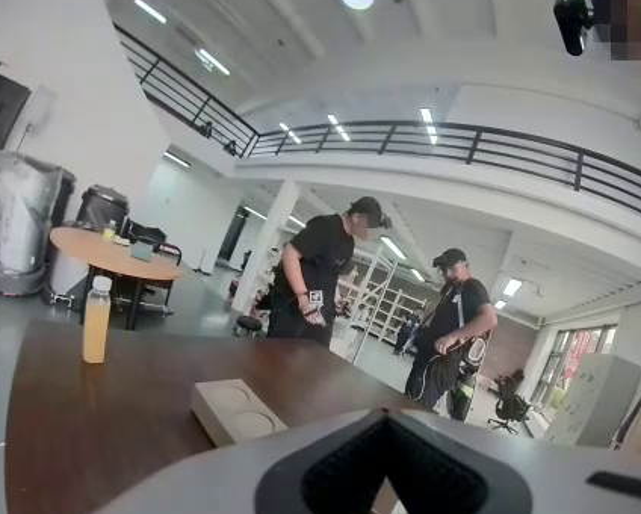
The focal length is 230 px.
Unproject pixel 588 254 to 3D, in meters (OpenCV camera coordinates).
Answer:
(2.444, -0.142, 1.228)

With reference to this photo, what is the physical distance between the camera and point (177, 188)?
18.220 ft

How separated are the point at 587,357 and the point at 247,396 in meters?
3.426

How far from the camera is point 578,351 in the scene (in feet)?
7.807

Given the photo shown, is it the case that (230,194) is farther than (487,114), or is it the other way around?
(230,194)

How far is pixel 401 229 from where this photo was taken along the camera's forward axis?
3946 millimetres

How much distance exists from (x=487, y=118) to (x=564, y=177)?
133.4cm

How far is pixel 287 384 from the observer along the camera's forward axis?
0.688 m

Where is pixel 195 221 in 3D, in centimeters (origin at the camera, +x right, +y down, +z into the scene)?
(-332.3, -98.8, 607.2)

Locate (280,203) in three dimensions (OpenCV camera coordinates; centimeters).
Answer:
(-64.8, -85.7, 375.4)

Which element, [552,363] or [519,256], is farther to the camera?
[552,363]

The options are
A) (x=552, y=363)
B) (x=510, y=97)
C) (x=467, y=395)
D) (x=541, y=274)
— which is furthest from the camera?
(x=552, y=363)

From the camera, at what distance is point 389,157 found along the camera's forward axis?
2.663m

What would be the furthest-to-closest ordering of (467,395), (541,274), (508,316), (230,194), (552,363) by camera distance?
(230,194), (508,316), (552,363), (541,274), (467,395)

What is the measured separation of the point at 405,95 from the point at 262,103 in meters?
4.250

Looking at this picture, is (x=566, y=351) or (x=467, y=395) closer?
(x=467, y=395)

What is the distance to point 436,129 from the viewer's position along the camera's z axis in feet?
9.110

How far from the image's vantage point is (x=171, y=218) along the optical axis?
5.607 metres

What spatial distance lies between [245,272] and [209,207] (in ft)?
11.533

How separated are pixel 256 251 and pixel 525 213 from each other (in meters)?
3.597

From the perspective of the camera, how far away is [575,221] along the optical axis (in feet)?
4.179

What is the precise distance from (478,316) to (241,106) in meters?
8.719

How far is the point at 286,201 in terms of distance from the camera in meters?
3.746
